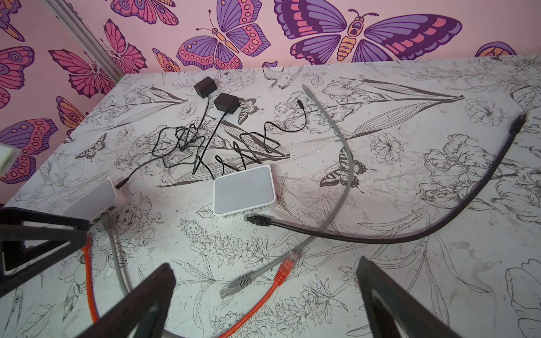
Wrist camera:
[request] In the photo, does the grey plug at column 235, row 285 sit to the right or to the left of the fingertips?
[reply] Left
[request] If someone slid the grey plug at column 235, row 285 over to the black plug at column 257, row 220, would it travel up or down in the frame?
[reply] Up
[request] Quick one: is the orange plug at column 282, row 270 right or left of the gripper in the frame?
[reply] Right
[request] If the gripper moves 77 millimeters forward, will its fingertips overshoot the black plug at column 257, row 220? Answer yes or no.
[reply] No
